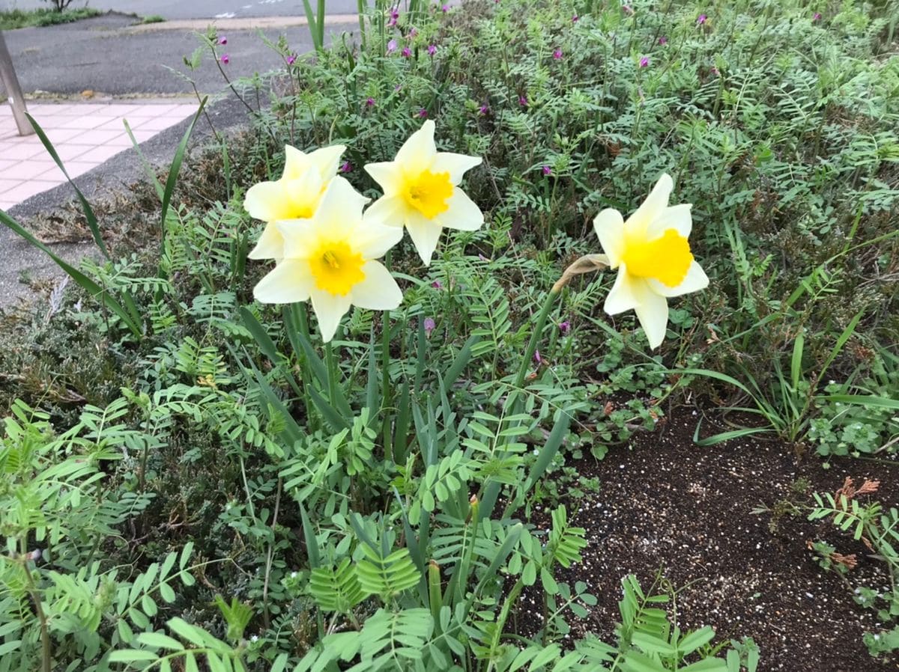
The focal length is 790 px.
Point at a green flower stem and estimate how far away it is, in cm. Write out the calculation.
Pixel: (386, 376)
Edge pixels: (386, 251), (388, 460)
Size in the image = sqrt((388 - 386)^2 + (460 - 251)^2) = 209 px
Actual size ≈ 13.0 cm
Distance from the camera = focal length * actual size / size in the image = 790 * 13.0 / 209 = 49.1 cm
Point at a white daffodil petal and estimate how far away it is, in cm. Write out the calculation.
Pixel: (651, 206)
Edge pixels: (629, 233), (670, 178)
Size in the image = sqrt((670 - 629)^2 + (233 - 178)^2) = 69 px
Actual size ≈ 3.4 cm
Distance from the camera = focal length * actual size / size in the image = 790 * 3.4 / 69 = 38.9 cm
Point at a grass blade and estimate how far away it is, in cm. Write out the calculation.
Pixel: (77, 191)
Edge pixels: (27, 112), (108, 258)
Size in the image = sqrt((108 - 27)^2 + (258 - 112)^2) = 167 px
Actual size ≈ 12.7 cm
Distance from the camera = focal length * actual size / size in the image = 790 * 12.7 / 167 = 60.1 cm
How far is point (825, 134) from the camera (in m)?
0.727
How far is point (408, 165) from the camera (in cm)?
40.3
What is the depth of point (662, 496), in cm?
53.1
